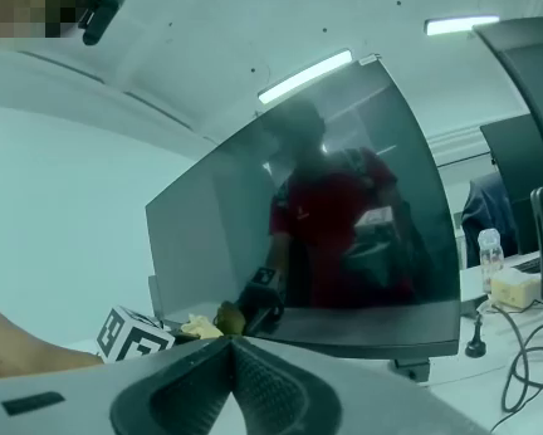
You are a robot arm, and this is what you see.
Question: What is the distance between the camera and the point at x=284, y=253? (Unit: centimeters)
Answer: 26.5 cm

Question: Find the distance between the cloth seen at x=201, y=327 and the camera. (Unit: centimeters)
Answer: 28.9 cm

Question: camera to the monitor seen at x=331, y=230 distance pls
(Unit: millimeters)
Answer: 235 mm

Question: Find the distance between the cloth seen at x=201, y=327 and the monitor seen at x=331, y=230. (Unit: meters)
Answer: 0.273 m

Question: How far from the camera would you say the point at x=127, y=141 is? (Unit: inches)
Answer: 64.5 in

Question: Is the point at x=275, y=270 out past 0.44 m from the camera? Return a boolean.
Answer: False

